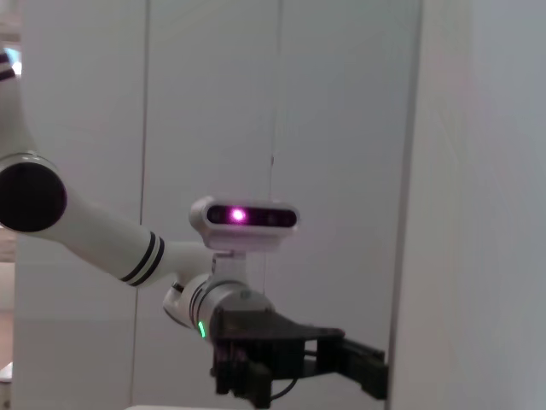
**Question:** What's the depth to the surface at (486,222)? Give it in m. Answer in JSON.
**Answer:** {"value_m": 0.85}

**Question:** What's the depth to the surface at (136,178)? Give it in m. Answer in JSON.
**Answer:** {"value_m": 1.36}

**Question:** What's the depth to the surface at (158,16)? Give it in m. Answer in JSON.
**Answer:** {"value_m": 1.31}

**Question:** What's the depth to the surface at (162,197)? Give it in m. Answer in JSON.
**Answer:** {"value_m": 1.36}

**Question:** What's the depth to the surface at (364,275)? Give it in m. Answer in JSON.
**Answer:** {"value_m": 1.36}

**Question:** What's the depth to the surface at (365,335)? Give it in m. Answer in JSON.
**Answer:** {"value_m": 1.37}

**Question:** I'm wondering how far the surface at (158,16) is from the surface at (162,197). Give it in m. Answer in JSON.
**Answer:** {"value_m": 0.46}

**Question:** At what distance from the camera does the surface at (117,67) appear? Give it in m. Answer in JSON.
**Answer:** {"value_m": 1.32}

